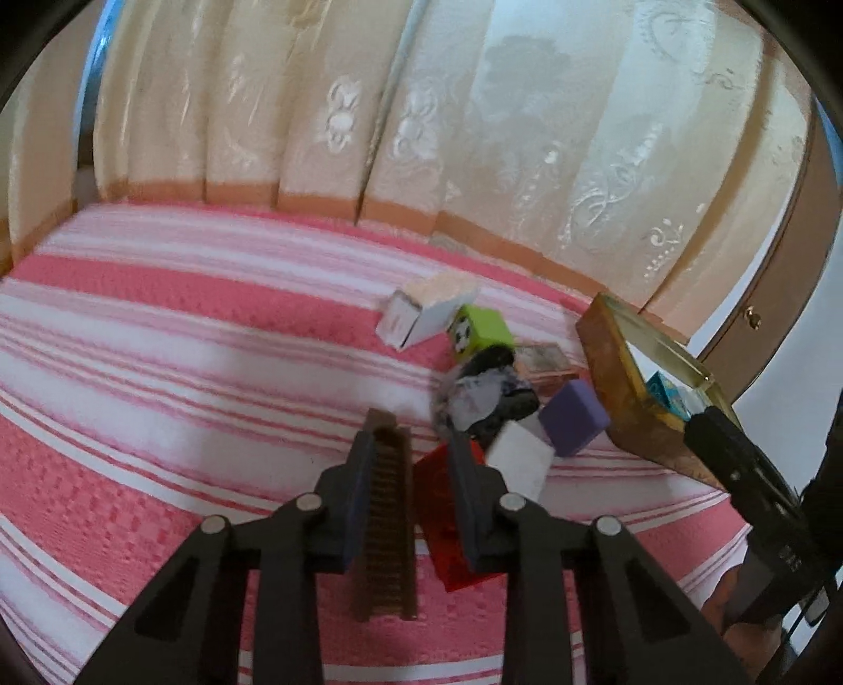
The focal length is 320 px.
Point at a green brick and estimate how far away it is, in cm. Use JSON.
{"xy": [482, 331], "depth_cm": 21.5}
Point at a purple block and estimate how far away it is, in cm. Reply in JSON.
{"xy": [574, 418], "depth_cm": 18.8}
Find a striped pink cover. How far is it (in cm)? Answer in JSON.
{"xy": [157, 369], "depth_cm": 14.2}
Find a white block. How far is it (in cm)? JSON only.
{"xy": [519, 464], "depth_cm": 15.7}
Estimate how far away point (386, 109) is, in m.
0.25
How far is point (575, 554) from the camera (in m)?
0.06
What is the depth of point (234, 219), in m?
0.28
